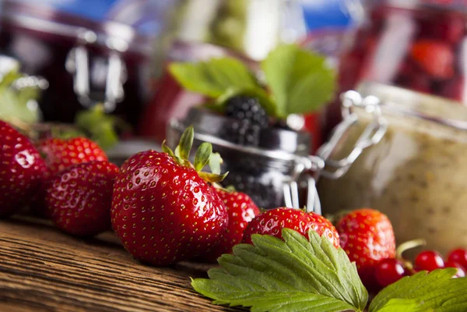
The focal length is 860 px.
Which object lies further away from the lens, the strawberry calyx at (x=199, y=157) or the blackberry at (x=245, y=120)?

The farther one is the blackberry.

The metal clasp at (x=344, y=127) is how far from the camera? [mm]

It's roughly 384 mm from the lens.

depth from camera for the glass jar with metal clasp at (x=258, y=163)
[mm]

Its depth is about 355 mm.

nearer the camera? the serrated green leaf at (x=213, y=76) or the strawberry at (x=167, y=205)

I'd say the strawberry.

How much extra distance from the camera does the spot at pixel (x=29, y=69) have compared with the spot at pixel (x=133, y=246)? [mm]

Roughly 236 mm.

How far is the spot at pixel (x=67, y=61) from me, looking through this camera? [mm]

I'd say 529 mm.

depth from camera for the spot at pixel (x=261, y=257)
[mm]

The depth is 270 mm.

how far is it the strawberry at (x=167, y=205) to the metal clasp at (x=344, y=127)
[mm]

Around 132 mm, point to point.

